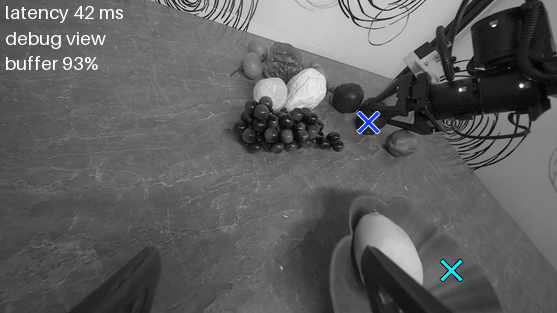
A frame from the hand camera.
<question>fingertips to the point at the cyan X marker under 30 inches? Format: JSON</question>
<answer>{"result": true}</answer>
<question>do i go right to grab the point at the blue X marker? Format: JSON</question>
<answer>{"result": true}</answer>
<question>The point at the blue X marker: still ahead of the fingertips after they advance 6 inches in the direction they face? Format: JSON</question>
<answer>{"result": true}</answer>
